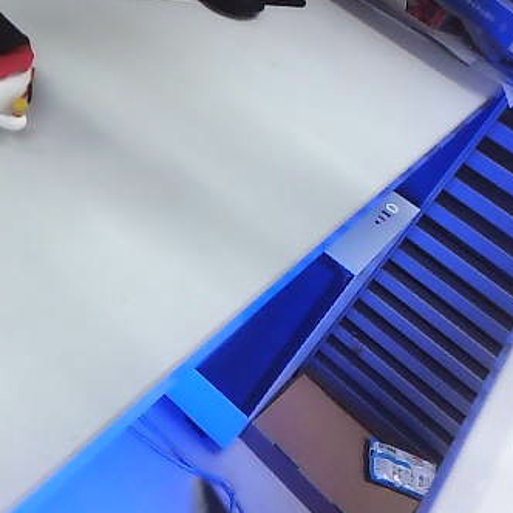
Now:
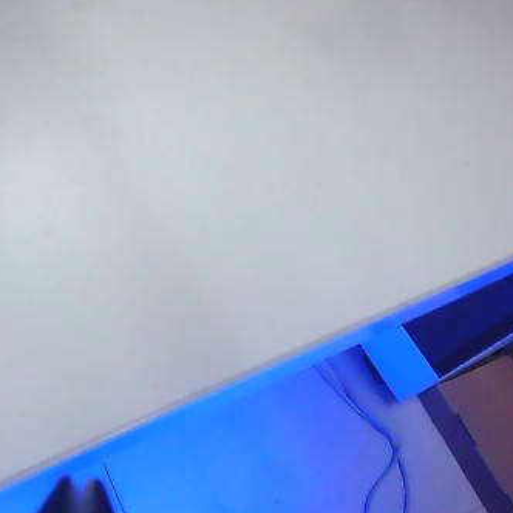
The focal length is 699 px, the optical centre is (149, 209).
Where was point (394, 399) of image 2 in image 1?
[219, 447]
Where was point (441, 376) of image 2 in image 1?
[249, 413]
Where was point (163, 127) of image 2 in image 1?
out of view
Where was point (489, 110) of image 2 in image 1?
[139, 243]
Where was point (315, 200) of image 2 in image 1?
out of view
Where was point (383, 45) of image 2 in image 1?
[44, 209]
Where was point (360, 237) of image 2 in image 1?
[36, 397]
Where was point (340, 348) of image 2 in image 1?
[30, 505]
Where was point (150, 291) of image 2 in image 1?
out of view
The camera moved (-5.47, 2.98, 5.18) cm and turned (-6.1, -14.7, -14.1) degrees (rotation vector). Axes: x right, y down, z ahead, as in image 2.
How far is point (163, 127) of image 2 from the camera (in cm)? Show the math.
Same point in image 1: out of view, so can't triangulate
Estimated depth ≈ 23.3 cm
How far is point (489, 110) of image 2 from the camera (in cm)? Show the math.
Same point in image 1: (139, 243)
Lens distortion: small
Without the rotation = (139, 243) rotated by (6.1, 14.7, 14.1) degrees = (321, 188)
Disparity in x = 321 − 489 = -168 px
Pixels from centre = 321 − 149 = 172 px
Depth = (focal length × move right − pixels from centre × move ahead) ÷ disparity = (699 × (-5.47) − 172 × 5.18) ÷ (-168) = (-3823.53 − 890.96) ÷ (-168) = -4714.49 ÷ (-168) = 28.1 cm
